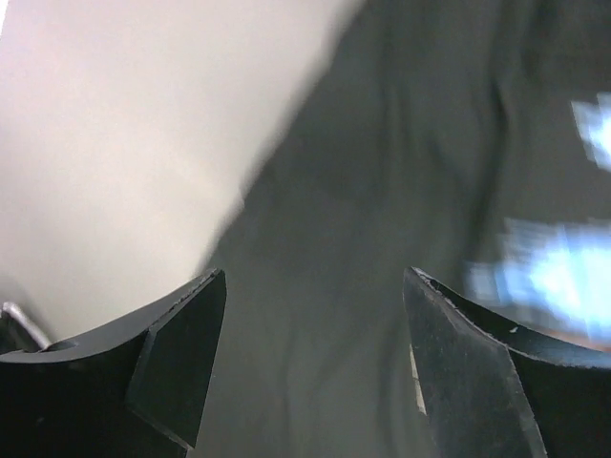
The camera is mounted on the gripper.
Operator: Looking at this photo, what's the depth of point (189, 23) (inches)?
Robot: 8.8 inches.
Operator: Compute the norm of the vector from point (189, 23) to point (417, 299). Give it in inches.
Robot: 8.2 inches.
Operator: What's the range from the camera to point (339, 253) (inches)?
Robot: 8.3 inches.
